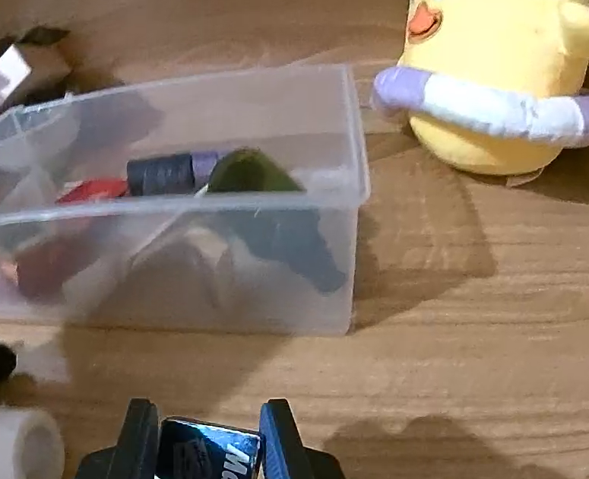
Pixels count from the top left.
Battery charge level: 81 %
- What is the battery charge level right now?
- 81 %
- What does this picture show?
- A gripper reaches in over a wood-grain surface where a clear plastic bin with assorted items sits near a yellow plush toy wearing a purple and white ring.
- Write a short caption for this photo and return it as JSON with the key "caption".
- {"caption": "A clear plastic bin and a yellow plush toy on a wooden surface"}
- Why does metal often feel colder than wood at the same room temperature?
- Metal conducts heat away from your skin faster than wood does.
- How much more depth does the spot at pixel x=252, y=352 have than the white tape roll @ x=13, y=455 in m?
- 0.080 metres
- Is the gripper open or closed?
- The gripper's fingers are apart, with a dark, shiny item between them.
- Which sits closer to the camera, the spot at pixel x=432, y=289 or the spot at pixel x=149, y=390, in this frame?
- The spot at pixel x=149, y=390
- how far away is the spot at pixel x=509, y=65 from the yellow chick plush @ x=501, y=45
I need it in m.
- 0.012 metres
